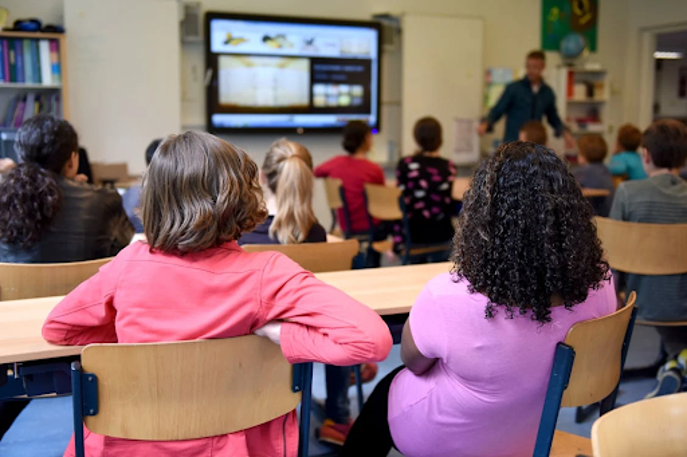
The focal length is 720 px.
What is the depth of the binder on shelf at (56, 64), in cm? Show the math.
Edge pixels: (53, 39), (57, 83)
Real size ≈ 32.0 cm
Apparent size = √((57 − 53)² + (83 − 39)²) = 44 px
Depth = focal length × real size ÷ apparent size = 720 × 32.0 ÷ 44 = 523.6 cm
